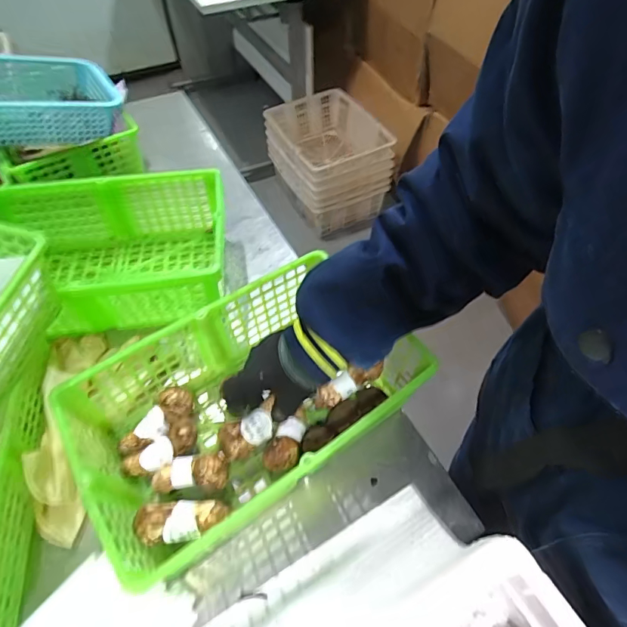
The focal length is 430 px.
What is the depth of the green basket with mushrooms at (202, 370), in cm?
47.3
